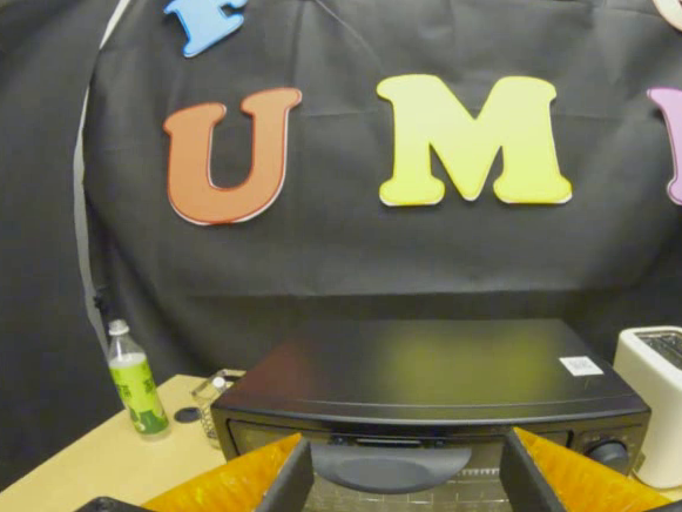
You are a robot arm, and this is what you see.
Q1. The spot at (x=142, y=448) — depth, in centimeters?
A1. about 44.1 centimeters

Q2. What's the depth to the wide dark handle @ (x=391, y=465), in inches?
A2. about 7.3 inches

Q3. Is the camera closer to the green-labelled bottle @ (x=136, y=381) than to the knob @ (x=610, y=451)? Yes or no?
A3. no

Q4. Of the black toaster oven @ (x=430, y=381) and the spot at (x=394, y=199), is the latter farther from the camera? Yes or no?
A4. yes

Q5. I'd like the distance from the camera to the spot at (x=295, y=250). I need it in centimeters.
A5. about 67.3 centimeters

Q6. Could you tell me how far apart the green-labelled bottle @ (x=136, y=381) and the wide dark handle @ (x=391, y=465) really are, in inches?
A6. about 16.5 inches

